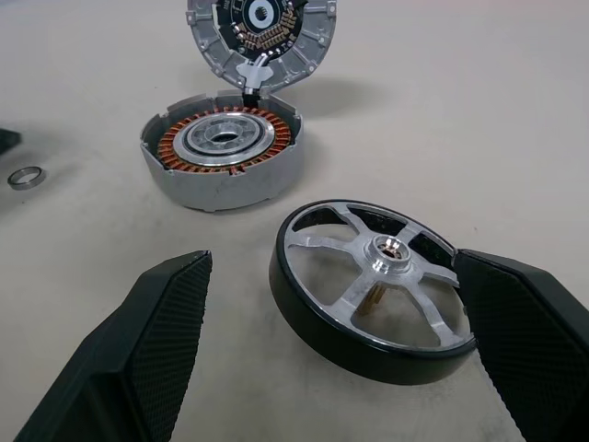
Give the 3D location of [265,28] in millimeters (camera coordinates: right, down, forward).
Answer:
(-16, -120, 230)

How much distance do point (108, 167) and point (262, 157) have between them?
0.11m

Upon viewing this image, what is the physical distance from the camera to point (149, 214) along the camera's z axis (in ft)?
0.66

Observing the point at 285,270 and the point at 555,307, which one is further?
the point at 285,270

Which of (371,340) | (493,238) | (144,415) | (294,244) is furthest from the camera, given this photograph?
(493,238)

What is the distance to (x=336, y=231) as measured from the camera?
0.18 meters

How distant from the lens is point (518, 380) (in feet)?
0.24

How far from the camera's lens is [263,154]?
20.2 centimetres

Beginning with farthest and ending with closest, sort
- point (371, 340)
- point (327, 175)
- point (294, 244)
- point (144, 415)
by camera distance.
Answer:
point (327, 175), point (294, 244), point (371, 340), point (144, 415)

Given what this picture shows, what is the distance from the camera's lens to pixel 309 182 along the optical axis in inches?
8.60

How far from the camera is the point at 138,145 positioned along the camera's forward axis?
0.26 m

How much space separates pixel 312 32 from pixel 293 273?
0.529ft

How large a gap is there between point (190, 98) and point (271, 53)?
0.06m

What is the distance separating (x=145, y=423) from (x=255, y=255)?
0.12 m

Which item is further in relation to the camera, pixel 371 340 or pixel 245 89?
pixel 245 89

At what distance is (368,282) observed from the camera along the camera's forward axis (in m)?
0.13

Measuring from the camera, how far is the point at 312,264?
17.1 cm

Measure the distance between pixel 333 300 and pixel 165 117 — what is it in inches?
6.03

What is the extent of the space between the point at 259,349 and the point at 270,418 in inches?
0.99

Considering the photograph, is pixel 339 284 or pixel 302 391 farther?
pixel 339 284

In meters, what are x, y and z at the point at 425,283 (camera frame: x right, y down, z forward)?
(0.058, 0.027, 0.159)

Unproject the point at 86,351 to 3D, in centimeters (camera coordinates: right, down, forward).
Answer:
(-3.4, 2.2, 6.1)

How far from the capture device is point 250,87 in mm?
241
